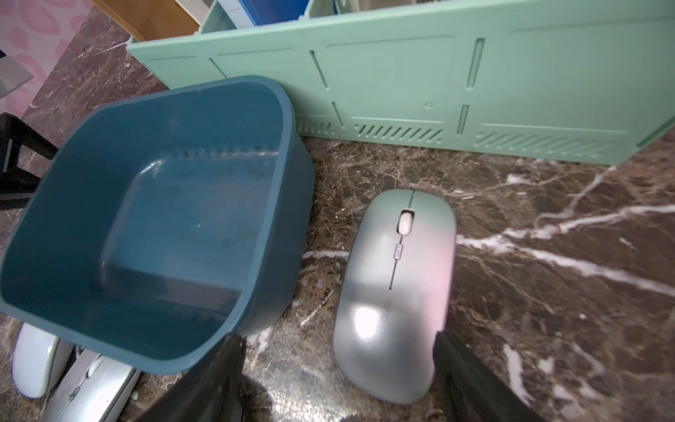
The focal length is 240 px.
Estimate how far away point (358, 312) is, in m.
0.129
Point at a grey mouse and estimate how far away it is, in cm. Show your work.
Pixel: (398, 285)
Opposite edges: (342, 283), (448, 306)
Apparent size = √((448 - 342)² + (306 - 283)²) = 108 px
Actual size ≈ 5.6 cm
Depth = focal length · actual size / apparent size = 240 · 5.6 / 108 = 12.4 cm
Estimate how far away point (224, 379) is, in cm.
8.2
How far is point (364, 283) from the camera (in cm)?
13.2
